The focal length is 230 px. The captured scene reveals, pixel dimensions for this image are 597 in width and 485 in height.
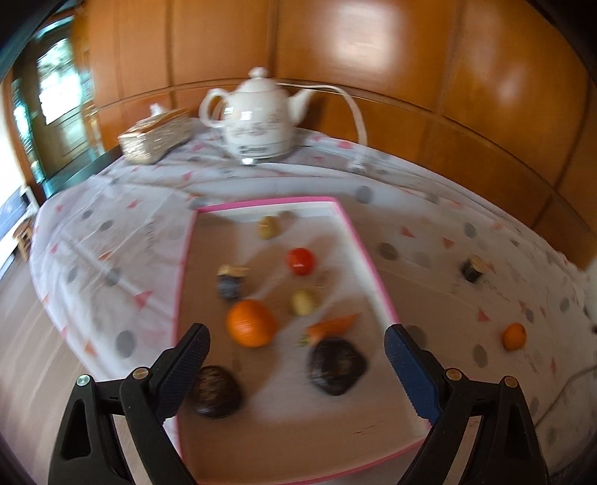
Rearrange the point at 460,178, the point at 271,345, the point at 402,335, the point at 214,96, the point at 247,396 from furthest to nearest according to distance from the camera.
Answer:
the point at 460,178, the point at 214,96, the point at 271,345, the point at 247,396, the point at 402,335

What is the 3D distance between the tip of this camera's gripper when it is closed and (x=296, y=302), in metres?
0.075

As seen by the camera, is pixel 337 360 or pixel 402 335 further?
pixel 337 360

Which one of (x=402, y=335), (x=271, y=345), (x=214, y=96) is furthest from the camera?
(x=214, y=96)

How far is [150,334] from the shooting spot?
0.620 ft

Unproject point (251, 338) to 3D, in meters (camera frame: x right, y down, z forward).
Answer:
(-0.036, 0.062, 0.172)

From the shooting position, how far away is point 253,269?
25.0cm

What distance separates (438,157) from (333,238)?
1.199 feet

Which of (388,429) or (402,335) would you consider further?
(388,429)

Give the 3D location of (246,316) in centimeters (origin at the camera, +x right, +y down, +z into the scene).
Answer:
(-3.9, 4.4, 17.4)

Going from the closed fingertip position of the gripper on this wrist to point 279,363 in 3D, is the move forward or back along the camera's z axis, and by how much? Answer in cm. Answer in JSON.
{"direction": "forward", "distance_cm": 5.4}

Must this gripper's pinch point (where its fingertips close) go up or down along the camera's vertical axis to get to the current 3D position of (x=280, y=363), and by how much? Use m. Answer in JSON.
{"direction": "down", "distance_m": 0.055}

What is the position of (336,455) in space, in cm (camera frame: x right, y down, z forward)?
(3.2, 15.5, 13.1)

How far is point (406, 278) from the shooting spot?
0.851ft

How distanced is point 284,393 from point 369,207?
292 millimetres

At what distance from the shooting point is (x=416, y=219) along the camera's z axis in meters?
0.346

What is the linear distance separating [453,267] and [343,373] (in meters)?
0.247

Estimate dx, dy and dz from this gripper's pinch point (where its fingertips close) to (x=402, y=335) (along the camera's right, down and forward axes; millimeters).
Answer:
(50, 0, -36)

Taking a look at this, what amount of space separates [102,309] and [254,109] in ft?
1.321

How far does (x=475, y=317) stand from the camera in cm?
22.8

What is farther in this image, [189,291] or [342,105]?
[342,105]

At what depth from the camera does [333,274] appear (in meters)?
0.253

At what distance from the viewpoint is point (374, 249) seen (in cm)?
28.7

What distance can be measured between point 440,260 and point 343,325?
0.658 ft

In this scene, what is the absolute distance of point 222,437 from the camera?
13.5 centimetres

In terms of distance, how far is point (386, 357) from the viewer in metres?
0.190

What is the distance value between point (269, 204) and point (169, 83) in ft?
2.188
